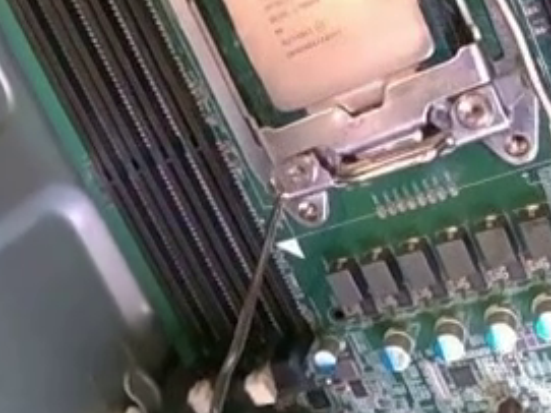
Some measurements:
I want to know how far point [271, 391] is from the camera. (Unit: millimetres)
It's about 227 millimetres away.

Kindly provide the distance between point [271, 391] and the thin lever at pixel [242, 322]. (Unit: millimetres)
They're about 24 millimetres apart.

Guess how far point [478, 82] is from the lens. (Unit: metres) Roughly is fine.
0.18 metres, roughly.

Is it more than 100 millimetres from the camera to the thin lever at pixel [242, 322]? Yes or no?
yes

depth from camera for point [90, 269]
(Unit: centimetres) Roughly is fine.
Depth: 24 centimetres.

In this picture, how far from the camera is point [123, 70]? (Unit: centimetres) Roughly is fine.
It's roughly 21 centimetres from the lens.

